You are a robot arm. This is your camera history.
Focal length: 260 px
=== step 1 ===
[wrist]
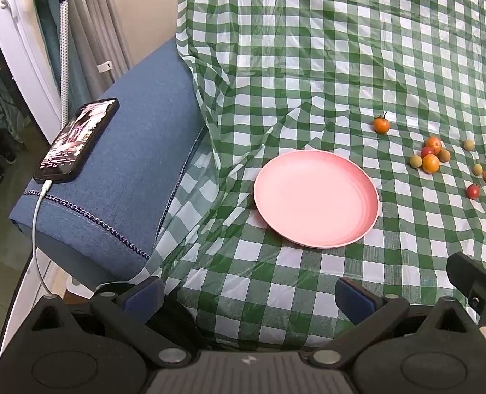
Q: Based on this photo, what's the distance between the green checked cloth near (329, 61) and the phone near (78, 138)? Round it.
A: approx 0.57 m
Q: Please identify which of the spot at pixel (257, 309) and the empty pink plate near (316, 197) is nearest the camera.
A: I'd say the spot at pixel (257, 309).
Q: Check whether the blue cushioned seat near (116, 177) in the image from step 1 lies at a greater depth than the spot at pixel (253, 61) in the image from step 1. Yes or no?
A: no
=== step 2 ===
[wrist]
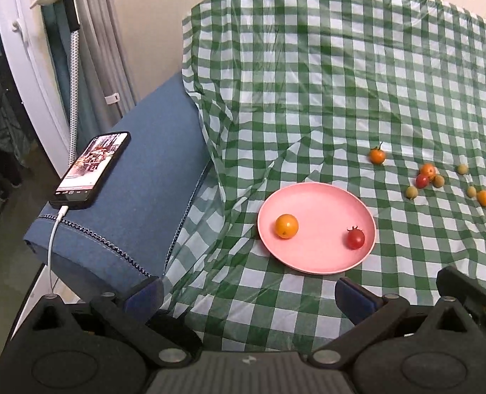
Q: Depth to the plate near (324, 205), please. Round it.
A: 0.46 m from the camera.
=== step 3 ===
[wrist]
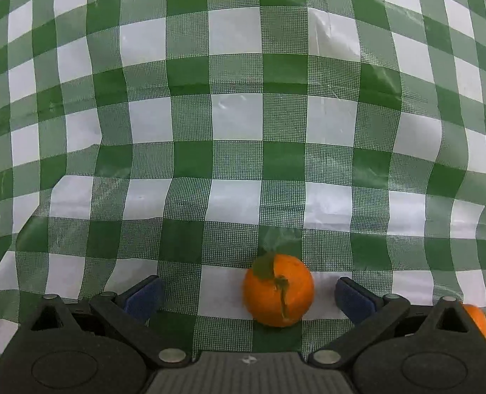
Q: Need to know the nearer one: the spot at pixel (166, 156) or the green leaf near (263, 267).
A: Pretty sure it's the green leaf near (263, 267).
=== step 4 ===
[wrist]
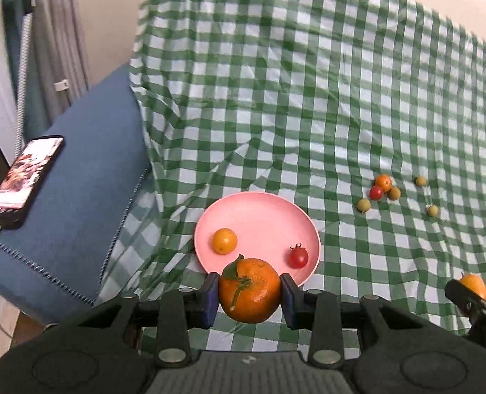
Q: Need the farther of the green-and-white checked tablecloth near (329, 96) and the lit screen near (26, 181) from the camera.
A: Farther: the green-and-white checked tablecloth
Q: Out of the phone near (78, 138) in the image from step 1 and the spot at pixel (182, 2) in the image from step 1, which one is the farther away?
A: It's the spot at pixel (182, 2) in the image from step 1.
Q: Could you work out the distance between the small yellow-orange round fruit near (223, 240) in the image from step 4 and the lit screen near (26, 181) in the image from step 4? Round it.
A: Somewhere around 0.30 m.
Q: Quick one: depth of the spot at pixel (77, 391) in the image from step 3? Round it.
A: That's 0.04 m.
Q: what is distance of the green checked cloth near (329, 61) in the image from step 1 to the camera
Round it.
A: That's 0.56 m.
